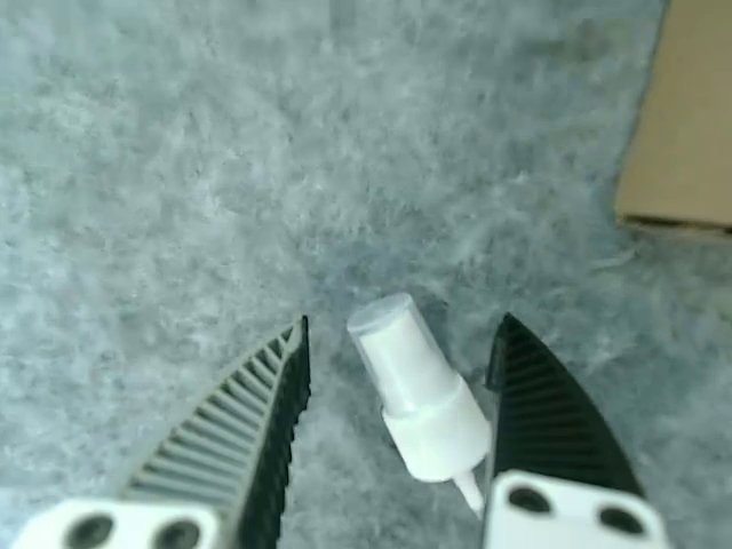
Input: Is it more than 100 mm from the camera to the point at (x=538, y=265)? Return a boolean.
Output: true
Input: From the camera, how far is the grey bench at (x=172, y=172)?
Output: about 140 mm
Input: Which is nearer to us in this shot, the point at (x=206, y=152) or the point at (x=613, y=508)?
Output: the point at (x=613, y=508)
